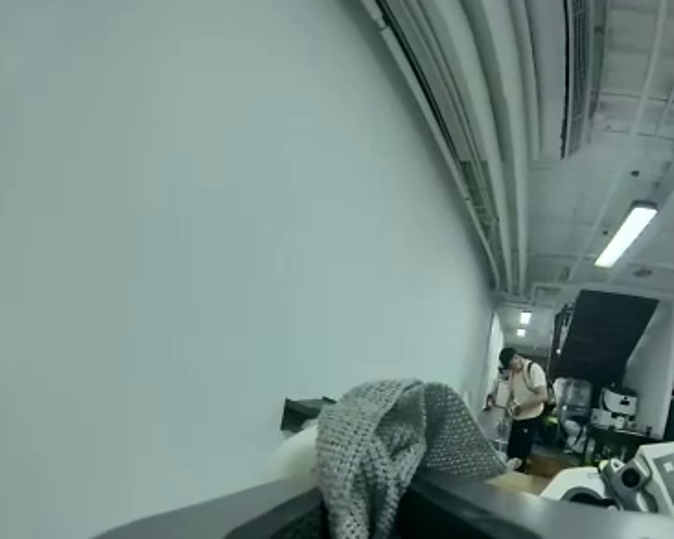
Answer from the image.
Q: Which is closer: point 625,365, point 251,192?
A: Point 251,192.
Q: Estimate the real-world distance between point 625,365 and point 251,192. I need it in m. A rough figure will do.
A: 5.3 m.
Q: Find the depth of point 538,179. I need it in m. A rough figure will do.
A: 2.0 m.
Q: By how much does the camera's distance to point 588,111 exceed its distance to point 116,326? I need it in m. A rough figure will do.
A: 0.7 m.
